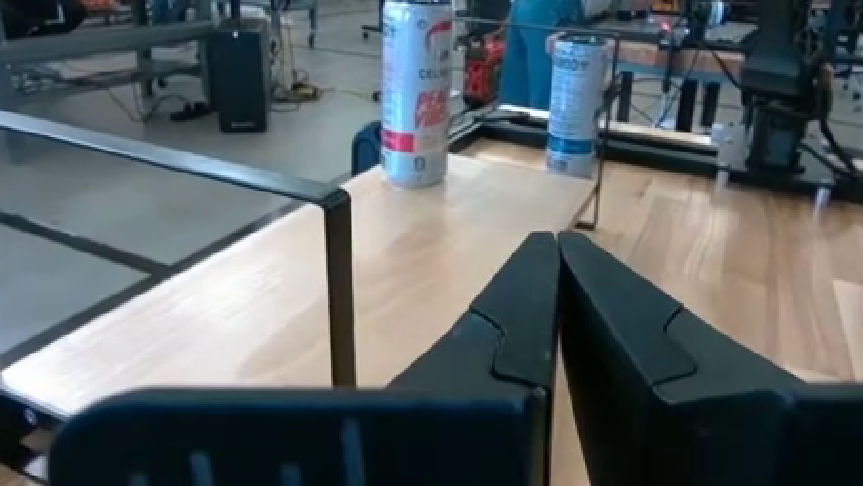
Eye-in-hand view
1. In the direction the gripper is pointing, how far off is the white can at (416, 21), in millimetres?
403 mm
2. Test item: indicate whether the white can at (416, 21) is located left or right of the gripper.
left
